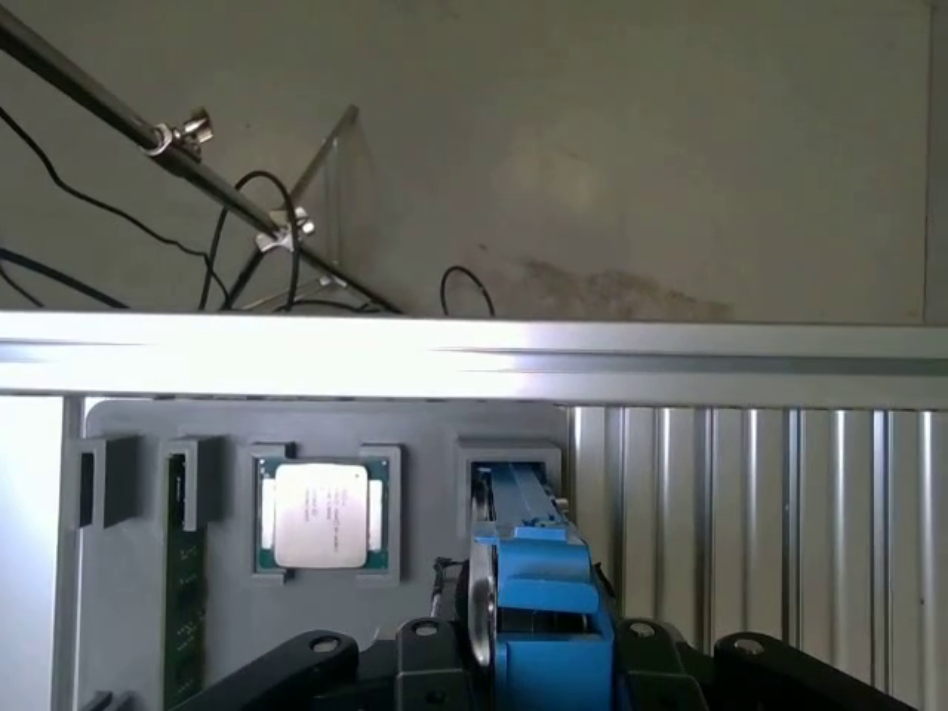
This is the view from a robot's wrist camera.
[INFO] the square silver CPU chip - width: 0.04 metres
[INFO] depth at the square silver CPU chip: 0.23 metres
